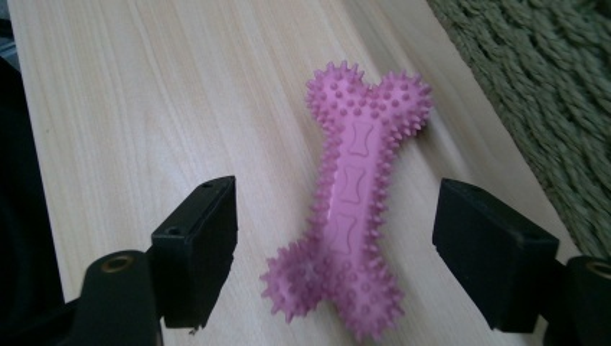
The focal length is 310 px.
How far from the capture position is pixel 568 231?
0.14 m

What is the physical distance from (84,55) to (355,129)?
0.18 m

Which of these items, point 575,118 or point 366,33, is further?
point 366,33

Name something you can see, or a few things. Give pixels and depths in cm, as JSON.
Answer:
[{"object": "toy", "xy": [356, 195], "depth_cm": 13.0}]

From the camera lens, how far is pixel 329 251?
127 millimetres

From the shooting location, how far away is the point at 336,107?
0.14m

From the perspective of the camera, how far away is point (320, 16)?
18.4 cm

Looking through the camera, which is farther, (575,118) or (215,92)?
(215,92)

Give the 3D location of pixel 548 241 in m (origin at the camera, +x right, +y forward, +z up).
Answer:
(0.051, 0.065, -0.014)

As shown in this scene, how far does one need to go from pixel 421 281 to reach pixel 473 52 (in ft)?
0.38

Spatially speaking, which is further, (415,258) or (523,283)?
(415,258)

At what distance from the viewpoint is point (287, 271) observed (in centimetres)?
12.6

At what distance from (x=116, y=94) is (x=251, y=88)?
0.08 m

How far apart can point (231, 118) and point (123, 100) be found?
0.07 metres

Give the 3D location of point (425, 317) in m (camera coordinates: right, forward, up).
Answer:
(0.055, 0.142, -0.066)

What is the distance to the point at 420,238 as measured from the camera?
0.491 ft

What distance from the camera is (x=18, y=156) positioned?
26.6cm

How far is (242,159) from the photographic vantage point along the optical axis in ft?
0.55
